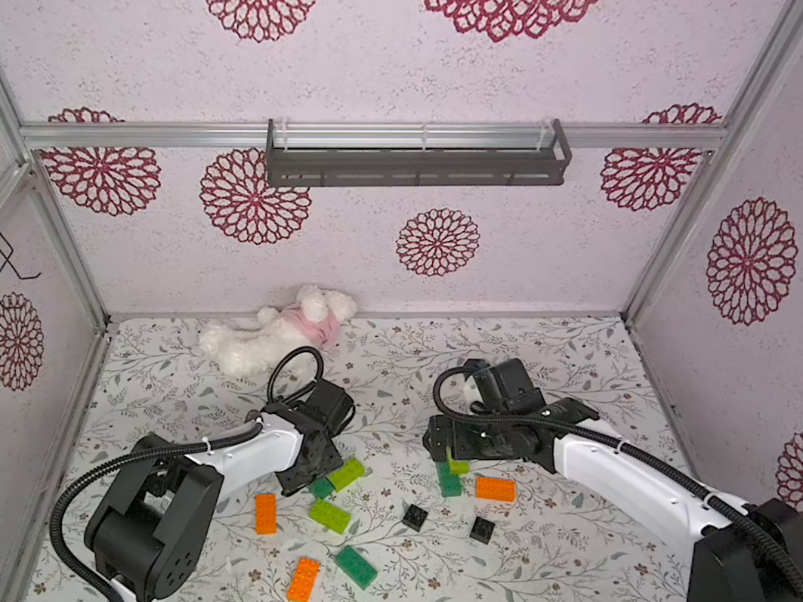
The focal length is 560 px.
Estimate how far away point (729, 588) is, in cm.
43.8
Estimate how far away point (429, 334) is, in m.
1.214
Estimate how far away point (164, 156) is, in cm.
99.3
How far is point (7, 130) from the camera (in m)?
0.913
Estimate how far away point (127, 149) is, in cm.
98.0
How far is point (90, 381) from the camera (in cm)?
116.4
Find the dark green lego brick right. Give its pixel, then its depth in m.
(451, 482), 0.967 m
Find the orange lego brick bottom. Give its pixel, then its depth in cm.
(301, 588), 85.1 cm
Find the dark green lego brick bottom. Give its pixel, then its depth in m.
(355, 567), 0.871 m
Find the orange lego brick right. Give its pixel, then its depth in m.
(489, 489), 0.959 m
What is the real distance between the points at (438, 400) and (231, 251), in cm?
61.1
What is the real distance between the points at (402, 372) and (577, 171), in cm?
49.3
